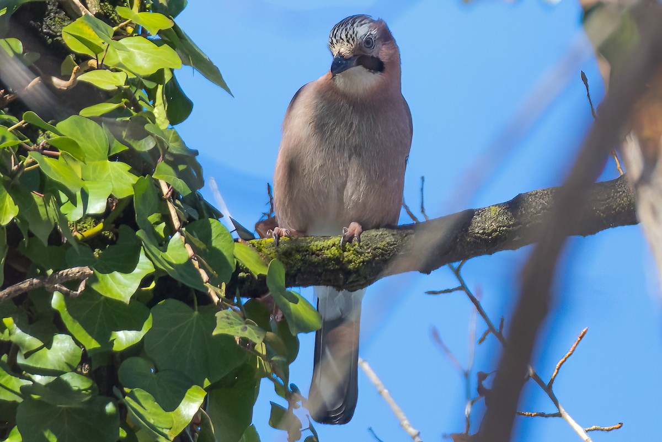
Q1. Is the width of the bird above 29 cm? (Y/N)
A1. N

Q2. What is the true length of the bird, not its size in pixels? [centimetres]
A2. 37.1 cm

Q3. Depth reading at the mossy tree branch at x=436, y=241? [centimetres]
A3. 71.6 cm

